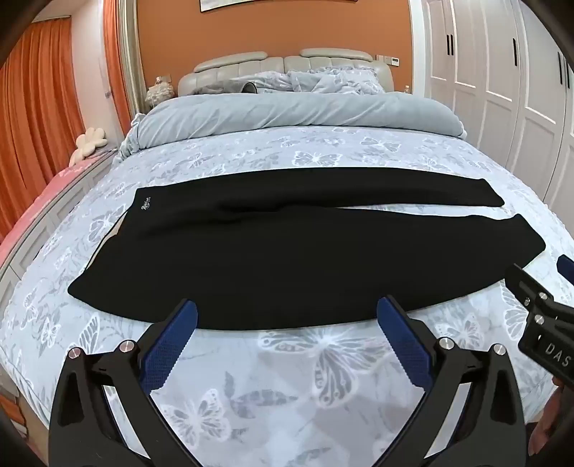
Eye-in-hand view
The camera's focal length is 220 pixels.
Q: Give the pixel coordinates of the bed.
A: (x=322, y=377)
Q: What's the distance to the small white logo from the camera position? Measure in cm.
A: 43.1cm
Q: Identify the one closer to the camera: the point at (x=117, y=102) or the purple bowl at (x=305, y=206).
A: not visible
Q: Where in the image do you see the rolled grey duvet, and how far from the camera (in cm)?
A: (x=287, y=111), 84.5cm
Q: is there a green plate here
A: no
Q: Looking at this photo, what's the depth of the point at (x=389, y=305)? Measure in cm.
A: 9.6cm
Q: Say the depth of the point at (x=122, y=146). Measure in cm.
A: 87.0cm
